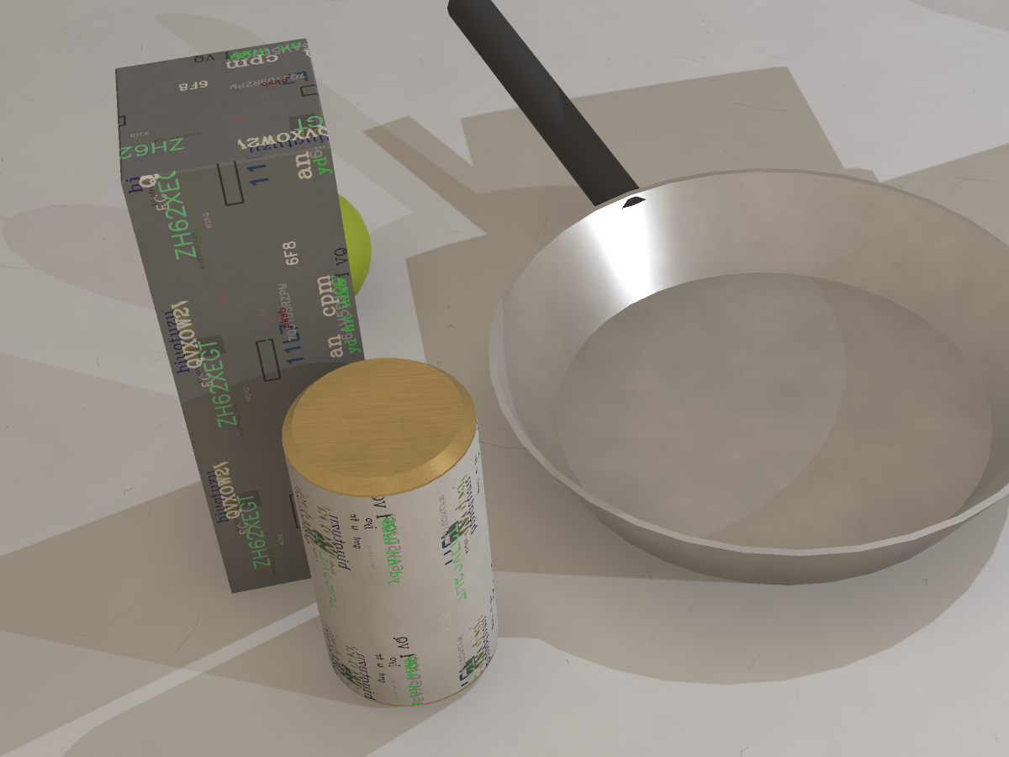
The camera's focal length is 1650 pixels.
Looking through the camera, the can near [395, 527] is about 543 mm away.
Between the pan near [752, 355] and the can near [395, 527], the distance is 252 mm.
distance from the box near [240, 272] to the spot at [569, 268] is roughly 227 mm
In camera coordinates, the spot at [932, 230] has a depth of 744 mm.
The picture puts the pan near [752, 355] at a depth of 738 mm.
The spot at [324, 490] lies at roughly 536 mm from the camera.
